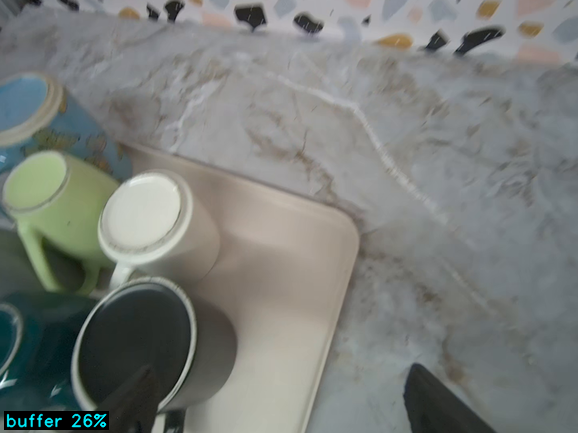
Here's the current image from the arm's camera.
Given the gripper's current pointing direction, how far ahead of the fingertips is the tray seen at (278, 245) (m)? 0.183 meters
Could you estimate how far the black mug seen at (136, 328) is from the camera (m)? 0.172 meters
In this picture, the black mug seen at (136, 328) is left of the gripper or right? Left
